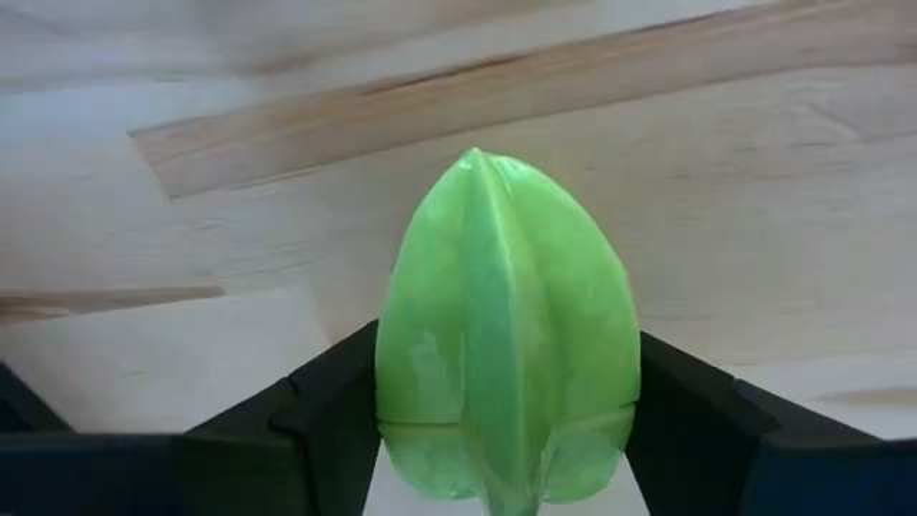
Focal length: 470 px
> What is the current distance between the fingertips and the light green ribbed toy fruit? I need it in meters. Format: JSON
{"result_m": 0.035}
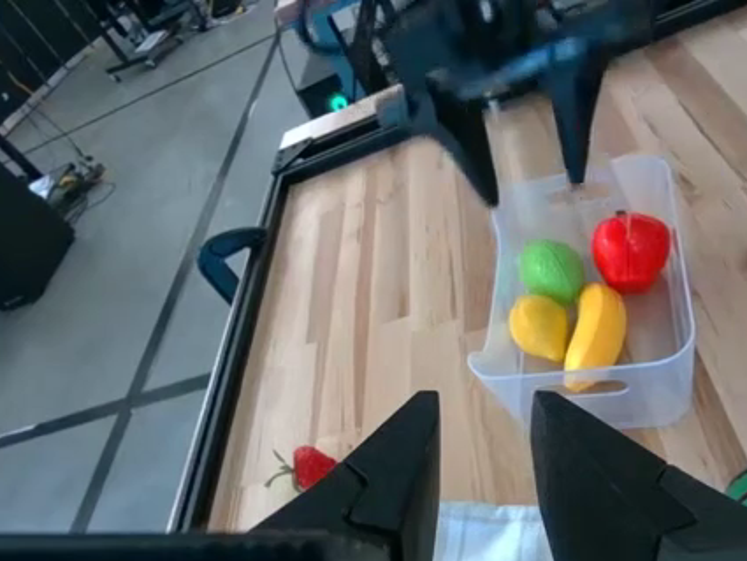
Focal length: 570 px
> What is the current distance between the fingertips and the lemon located at (538, 319)? I need it in meters. Format: JSON
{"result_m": 0.322}
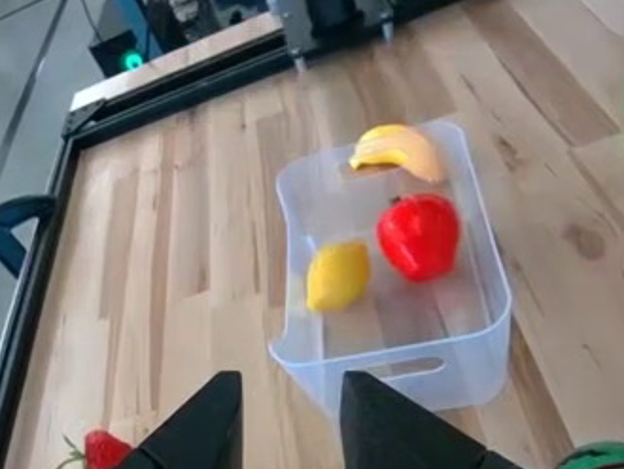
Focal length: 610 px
> What is the current distance between the fingertips and the red fruit located at (420, 222)? I need it in meters. Format: JSON
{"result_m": 0.357}
